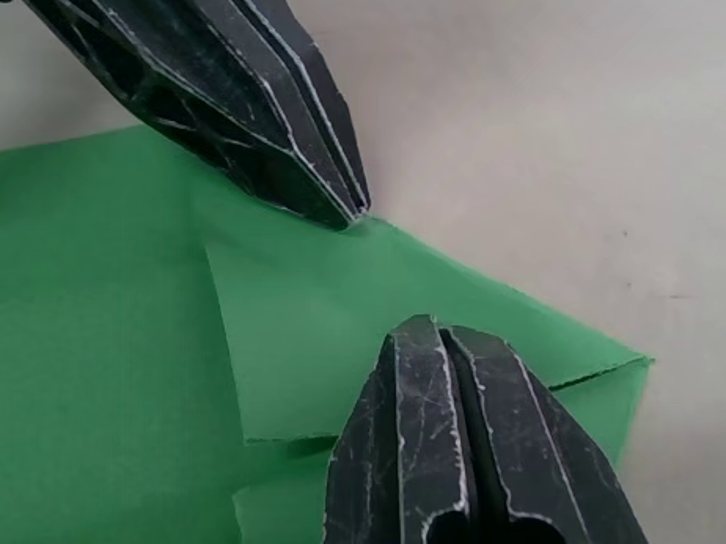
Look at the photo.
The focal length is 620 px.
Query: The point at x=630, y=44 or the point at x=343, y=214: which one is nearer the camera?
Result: The point at x=343, y=214
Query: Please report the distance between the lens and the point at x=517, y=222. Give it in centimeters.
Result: 11.6 cm
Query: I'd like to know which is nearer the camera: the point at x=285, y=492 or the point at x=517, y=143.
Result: The point at x=285, y=492
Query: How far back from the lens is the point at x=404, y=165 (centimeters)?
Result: 12.2 cm
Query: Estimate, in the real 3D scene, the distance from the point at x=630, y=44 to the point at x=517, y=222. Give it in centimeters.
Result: 5.7 cm
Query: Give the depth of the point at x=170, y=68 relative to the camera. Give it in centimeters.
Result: 9.8 cm
